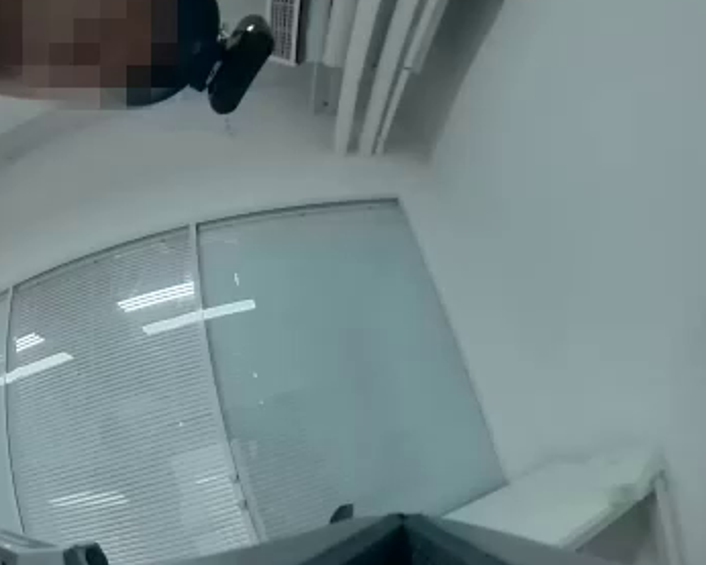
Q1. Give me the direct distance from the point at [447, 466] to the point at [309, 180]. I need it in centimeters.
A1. 155.4 centimeters.

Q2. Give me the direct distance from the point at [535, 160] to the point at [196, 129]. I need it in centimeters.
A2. 186.1 centimeters.

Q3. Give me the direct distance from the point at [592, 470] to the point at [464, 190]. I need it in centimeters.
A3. 143.3 centimeters.

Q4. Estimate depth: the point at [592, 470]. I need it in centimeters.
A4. 67.6 centimeters.

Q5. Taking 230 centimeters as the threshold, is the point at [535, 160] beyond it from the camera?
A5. No.

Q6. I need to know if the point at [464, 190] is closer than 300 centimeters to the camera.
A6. Yes.

